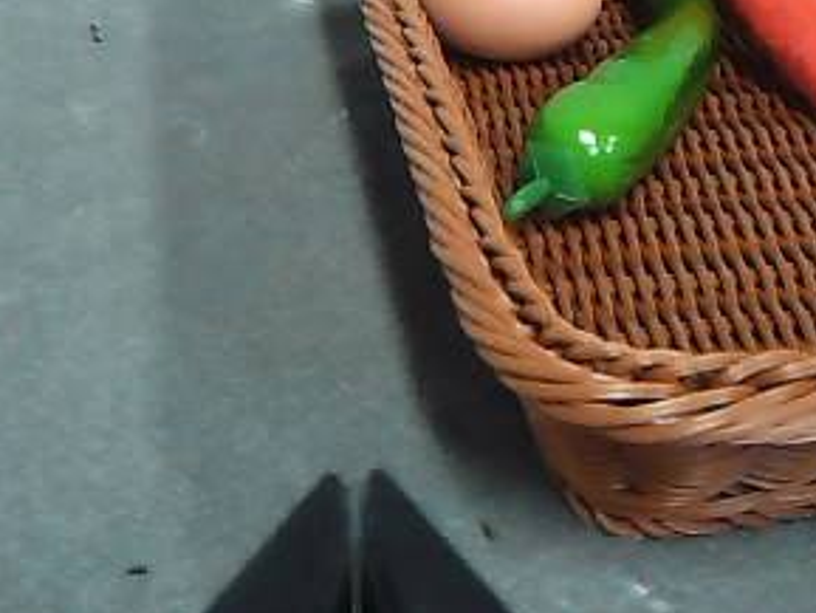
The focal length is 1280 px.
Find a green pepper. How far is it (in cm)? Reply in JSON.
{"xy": [597, 139], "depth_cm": 33.5}
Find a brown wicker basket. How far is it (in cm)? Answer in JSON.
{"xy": [808, 323], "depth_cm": 31.8}
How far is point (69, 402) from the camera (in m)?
0.31
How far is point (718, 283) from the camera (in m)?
0.33
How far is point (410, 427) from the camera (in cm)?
30.3
